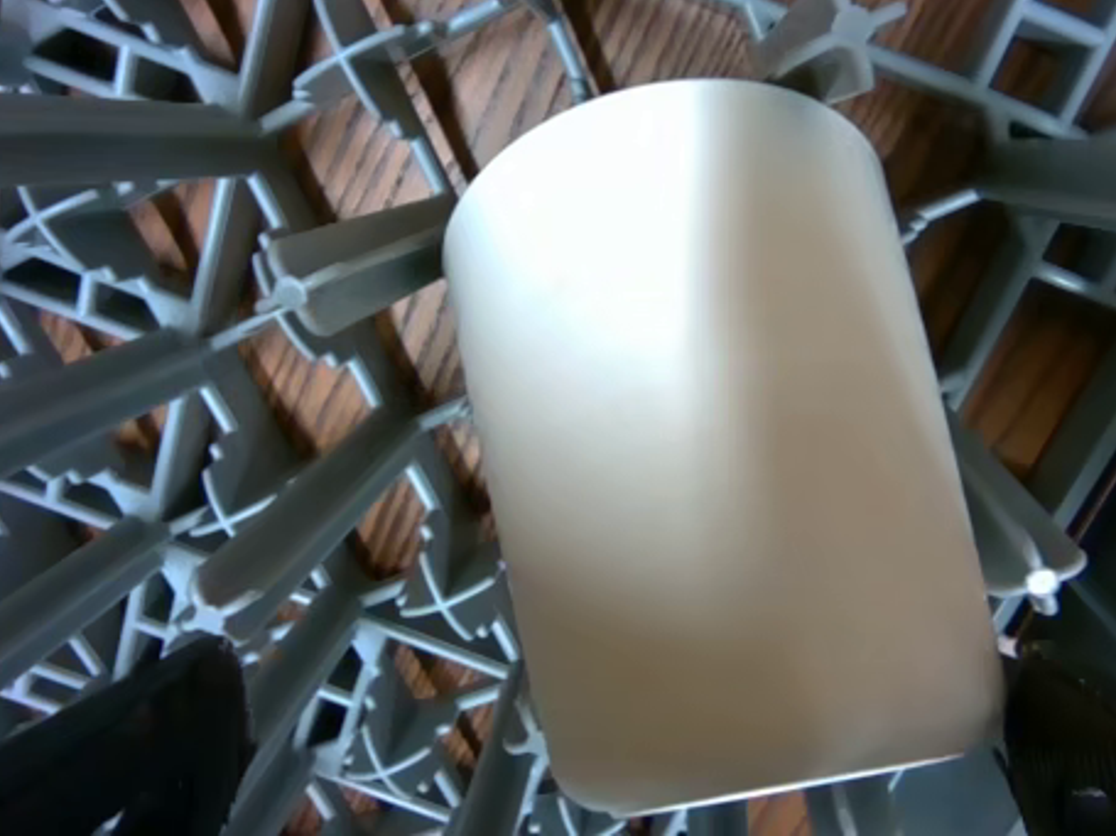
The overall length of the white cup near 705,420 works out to 3.3 in.
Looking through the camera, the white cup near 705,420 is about 3.6 in away.
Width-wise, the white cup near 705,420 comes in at 2.3 in.
